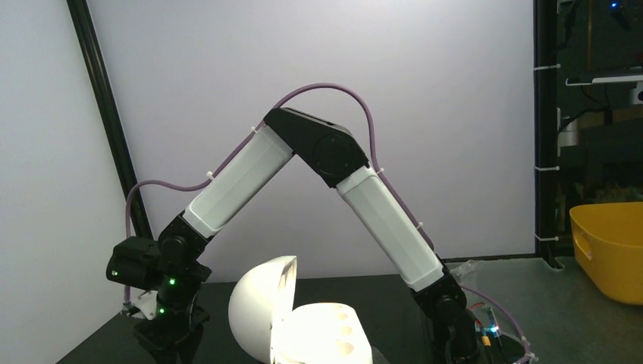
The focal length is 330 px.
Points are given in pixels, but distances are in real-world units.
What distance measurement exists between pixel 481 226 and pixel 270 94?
58.7 cm

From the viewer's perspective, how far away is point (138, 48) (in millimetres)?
809

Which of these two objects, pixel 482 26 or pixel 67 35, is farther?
pixel 67 35

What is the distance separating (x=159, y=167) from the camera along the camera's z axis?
34.85 inches

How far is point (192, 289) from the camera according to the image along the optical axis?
0.477 meters

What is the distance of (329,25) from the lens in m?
0.722

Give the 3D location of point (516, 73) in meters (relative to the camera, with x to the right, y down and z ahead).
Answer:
(0.400, -0.231, 0.679)

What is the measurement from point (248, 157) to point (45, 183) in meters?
0.559

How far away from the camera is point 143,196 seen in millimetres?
914

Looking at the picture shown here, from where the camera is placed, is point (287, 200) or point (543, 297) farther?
point (287, 200)

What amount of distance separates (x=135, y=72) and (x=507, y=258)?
101.5cm

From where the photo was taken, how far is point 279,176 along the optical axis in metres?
0.826

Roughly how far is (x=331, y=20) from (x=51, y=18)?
0.631m

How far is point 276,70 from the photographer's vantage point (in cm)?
76.7

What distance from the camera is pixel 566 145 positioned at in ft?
2.203

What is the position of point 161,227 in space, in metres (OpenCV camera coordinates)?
(-0.460, 0.123, 0.931)

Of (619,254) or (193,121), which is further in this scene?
(193,121)
